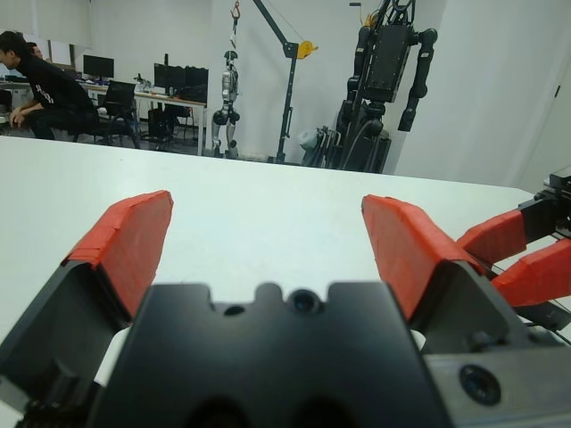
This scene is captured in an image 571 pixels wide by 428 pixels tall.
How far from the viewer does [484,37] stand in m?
1.872

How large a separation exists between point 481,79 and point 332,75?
127.3cm

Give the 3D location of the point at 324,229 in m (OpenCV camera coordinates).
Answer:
(0.076, 0.007, 0.364)

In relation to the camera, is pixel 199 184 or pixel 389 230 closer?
pixel 389 230

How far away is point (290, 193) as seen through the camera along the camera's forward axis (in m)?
0.484

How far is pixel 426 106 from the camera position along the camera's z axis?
6.667 ft

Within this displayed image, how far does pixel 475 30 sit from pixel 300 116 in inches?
60.90

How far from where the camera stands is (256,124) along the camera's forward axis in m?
2.896

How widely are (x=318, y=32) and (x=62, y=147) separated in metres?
2.839

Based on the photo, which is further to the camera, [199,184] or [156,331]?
[199,184]

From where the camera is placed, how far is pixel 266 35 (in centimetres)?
252.0

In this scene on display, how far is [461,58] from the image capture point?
75.16 inches

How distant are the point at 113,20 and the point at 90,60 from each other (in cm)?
84.5

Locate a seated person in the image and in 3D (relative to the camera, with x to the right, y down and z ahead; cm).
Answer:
[40, 85], at (-163.3, -99.9, 188.2)

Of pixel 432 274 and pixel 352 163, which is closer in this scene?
pixel 432 274

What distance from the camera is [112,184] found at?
1.355 feet

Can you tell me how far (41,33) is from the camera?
3144 millimetres

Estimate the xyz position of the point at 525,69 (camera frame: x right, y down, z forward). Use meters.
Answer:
(1.973, -1.190, 1.973)
